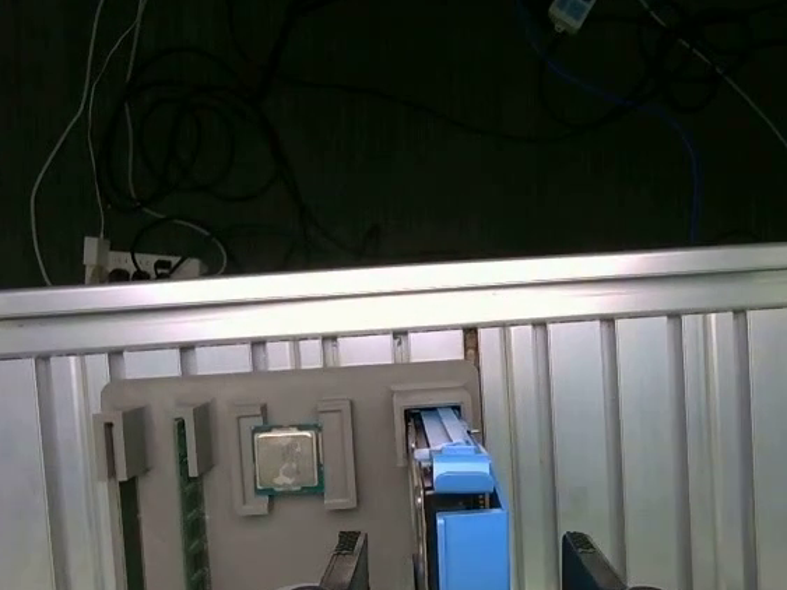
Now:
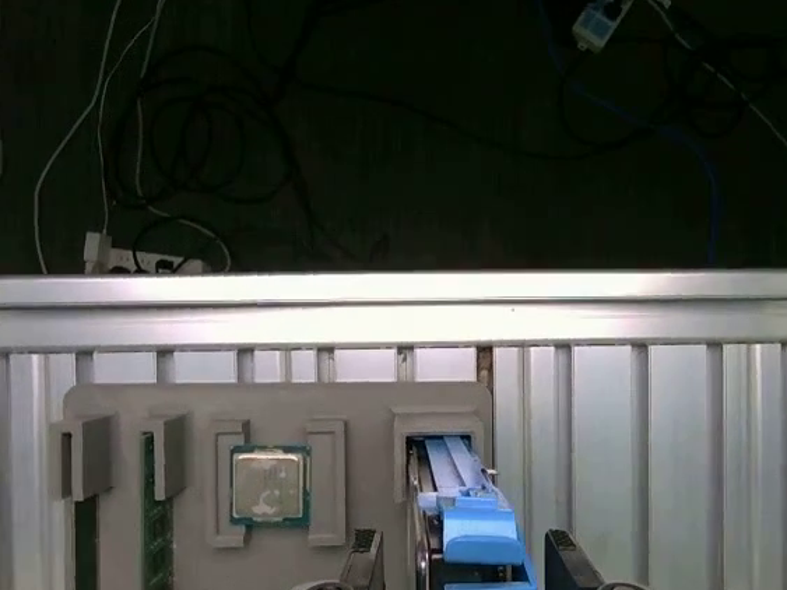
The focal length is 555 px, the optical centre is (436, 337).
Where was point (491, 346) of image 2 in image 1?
[476, 327]
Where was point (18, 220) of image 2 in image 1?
[16, 228]
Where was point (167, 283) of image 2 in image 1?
[185, 286]
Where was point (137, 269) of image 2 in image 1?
[137, 270]
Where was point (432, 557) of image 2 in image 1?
[426, 493]
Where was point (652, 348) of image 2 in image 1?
[618, 322]
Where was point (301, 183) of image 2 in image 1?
[291, 178]
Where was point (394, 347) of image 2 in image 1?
[390, 333]
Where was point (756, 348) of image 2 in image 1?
[712, 317]
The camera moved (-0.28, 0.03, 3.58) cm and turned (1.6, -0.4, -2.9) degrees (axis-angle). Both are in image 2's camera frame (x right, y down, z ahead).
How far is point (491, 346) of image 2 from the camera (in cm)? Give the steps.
In image 1: (476, 327)
Lens distortion: small
Without the rotation = (476, 327) rotated by (-1.6, 0.4, 2.9) degrees = (480, 345)
Disparity in x = 480 - 491 = -11 px
Pixels from centre = 480 - 436 = 44 px
Depth = (focal length * move right - pixels from centre * move ahead) / disparity = (555 * (-0.28) - 44 * 3.58) / (-11) = (-155.4 - 157.52) / (-11) = -312.92 / (-11) = 28.4 cm
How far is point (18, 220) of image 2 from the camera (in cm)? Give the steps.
In image 1: (16, 228)
Lens distortion: small
Without the rotation = (16, 228) rotated by (-1.6, 0.4, 2.9) degrees = (30, 224)
Disparity in x = 30 - 18 = 12 px
Pixels from centre = 30 - 436 = -406 px
Depth = (focal length * move right - pixels from centre * move ahead) / disparity = (555 * (-0.28) - (-406) * 3.58) / 12 = (-155.4 - (-1453.48)) / 12 = 1298.08 / 12 = 108.2 cm
